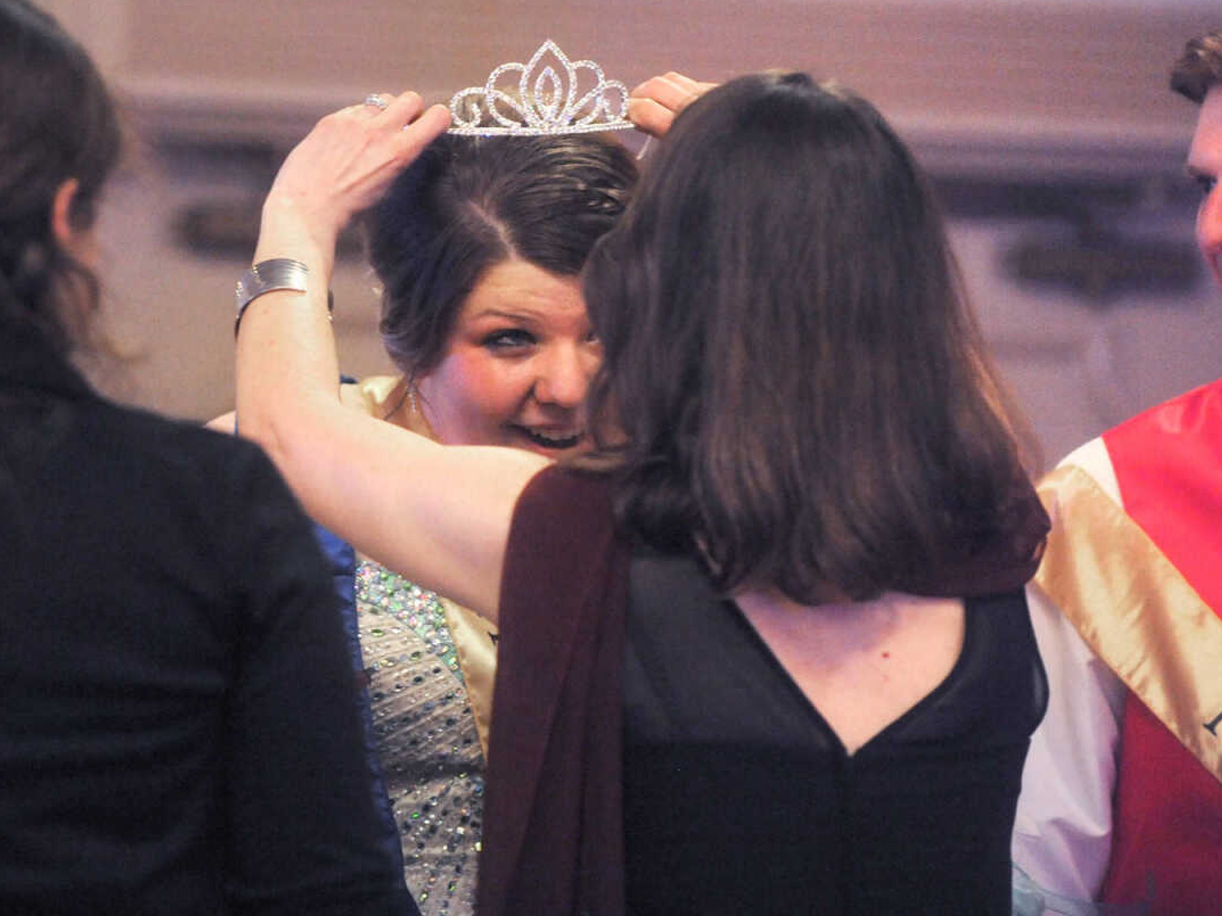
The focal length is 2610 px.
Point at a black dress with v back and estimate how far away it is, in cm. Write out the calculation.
Position in the image: (797, 780)
Edges: (626, 740), (1016, 798)
Size in pixels = √((1016 − 626)² + (798 − 740)²) = 394 px
Real size ≈ 31.7 cm
Distance from the camera = focal length × real size / size in pixels = 2610 × 31.7 / 394 = 210.0 cm
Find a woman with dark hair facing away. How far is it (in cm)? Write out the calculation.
Position in the image: (713, 525)
Edges: (415, 95), (873, 911)
Size in pixels = √((873 − 415)² + (911 − 95)²) = 936 px
Real size ≈ 75.8 cm
Distance from the camera = focal length × real size / size in pixels = 2610 × 75.8 / 936 = 211.4 cm
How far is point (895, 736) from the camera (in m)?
2.089
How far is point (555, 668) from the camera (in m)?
2.101
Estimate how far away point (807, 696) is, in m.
2.091
